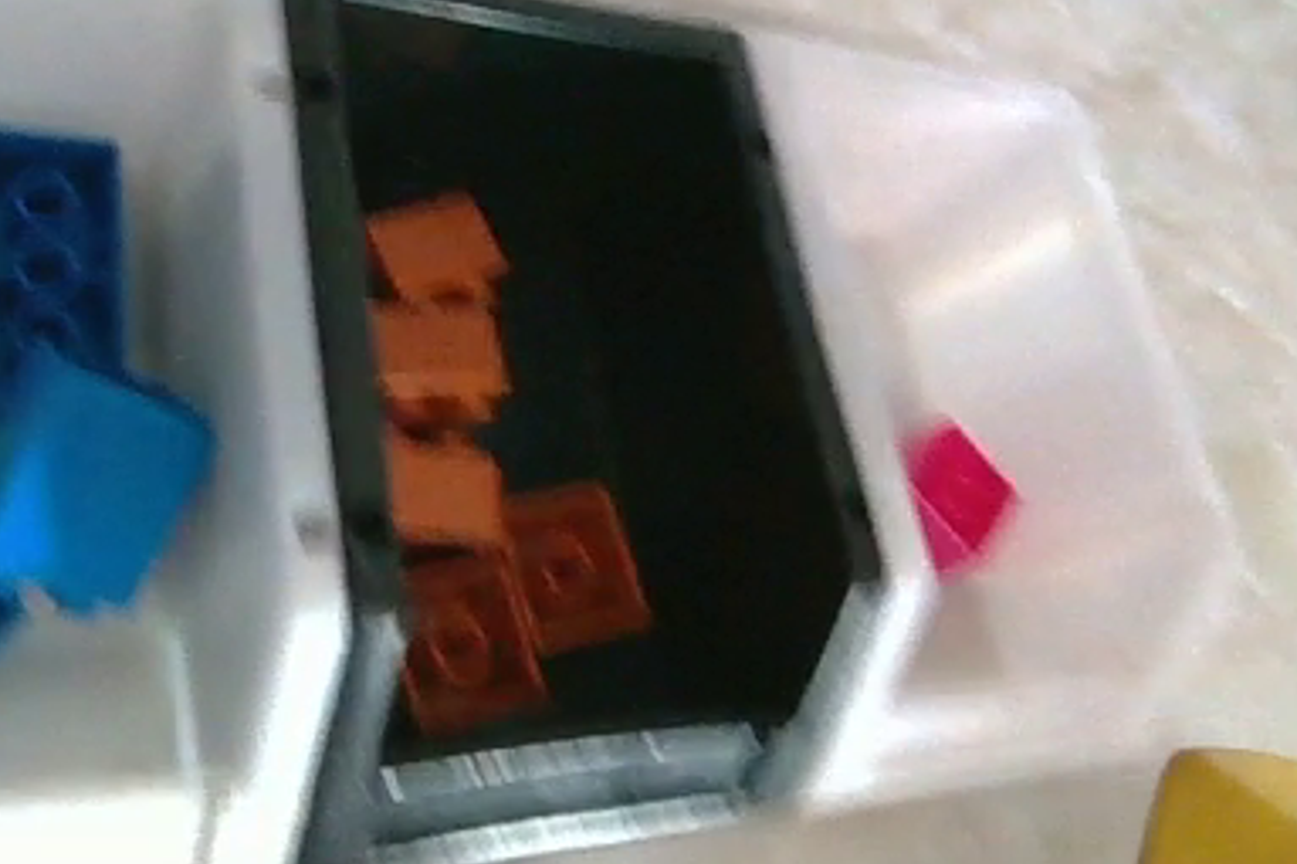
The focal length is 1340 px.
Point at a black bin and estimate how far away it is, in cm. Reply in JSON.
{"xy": [631, 181], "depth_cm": 34.6}
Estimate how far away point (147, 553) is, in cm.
25.4
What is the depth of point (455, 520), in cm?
28.8
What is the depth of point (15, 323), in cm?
27.6
